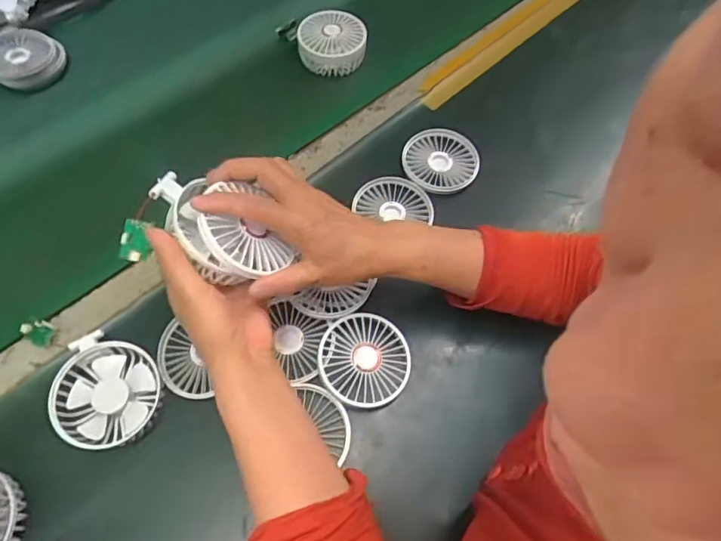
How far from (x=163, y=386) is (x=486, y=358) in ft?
0.999

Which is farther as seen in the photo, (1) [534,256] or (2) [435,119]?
(2) [435,119]

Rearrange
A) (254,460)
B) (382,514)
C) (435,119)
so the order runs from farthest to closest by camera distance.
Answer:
1. (435,119)
2. (382,514)
3. (254,460)

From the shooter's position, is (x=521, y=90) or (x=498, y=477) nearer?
(x=498, y=477)

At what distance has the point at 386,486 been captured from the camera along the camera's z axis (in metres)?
0.435

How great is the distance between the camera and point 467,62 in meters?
0.689

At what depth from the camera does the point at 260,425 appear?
36.7 cm

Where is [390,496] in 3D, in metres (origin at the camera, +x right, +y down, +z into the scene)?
(0.026, 0.193, 0.431)

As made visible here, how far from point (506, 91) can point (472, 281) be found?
13.99 inches

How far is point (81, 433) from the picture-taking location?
43.1 centimetres

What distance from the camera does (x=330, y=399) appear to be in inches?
18.23

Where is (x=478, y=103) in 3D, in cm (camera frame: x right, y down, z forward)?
(15.4, -21.9, 66.1)

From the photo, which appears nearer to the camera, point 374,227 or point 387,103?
point 374,227

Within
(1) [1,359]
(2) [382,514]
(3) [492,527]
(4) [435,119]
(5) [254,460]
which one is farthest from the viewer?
(4) [435,119]

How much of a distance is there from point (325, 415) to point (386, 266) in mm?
152

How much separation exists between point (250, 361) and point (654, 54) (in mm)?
732

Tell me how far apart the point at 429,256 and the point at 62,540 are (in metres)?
0.373

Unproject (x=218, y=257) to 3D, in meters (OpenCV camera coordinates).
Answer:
(-0.107, -0.010, 0.381)

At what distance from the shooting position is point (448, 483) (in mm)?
446

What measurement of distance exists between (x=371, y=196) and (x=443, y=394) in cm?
23.0

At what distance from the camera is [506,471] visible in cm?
36.1

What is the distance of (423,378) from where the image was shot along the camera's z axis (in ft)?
1.584

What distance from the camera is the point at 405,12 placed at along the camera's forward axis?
2.921 feet
